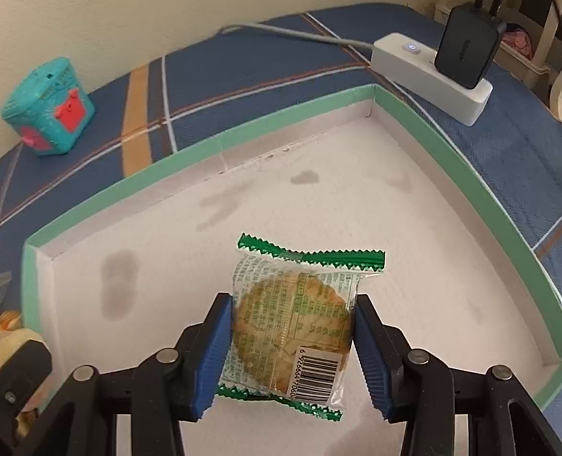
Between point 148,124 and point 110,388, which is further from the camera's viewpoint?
point 148,124

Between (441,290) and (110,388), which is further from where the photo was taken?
(441,290)

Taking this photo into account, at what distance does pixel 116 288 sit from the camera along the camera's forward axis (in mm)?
170

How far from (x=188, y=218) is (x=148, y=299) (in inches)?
2.32

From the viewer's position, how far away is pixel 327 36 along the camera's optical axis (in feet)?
0.89

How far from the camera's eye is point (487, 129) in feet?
0.64

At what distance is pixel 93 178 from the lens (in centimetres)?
21.7

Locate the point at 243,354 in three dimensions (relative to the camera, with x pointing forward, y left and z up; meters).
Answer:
(0.113, 0.016, -0.052)

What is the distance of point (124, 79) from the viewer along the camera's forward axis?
302 mm

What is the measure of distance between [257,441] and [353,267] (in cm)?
10.3

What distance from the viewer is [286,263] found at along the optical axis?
12.7cm

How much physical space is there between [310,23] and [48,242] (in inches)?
14.58

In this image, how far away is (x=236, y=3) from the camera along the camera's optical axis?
0.29 m

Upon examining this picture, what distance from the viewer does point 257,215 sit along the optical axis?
0.598 ft

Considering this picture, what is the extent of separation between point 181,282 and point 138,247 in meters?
0.04

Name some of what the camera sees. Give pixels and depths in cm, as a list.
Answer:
- cookie pack [298, 331]: 11.1 cm
- tray [208, 147]: 18.5 cm

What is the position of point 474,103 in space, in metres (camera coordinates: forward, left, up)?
(0.181, -0.155, 0.099)

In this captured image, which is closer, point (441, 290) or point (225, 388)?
point (225, 388)
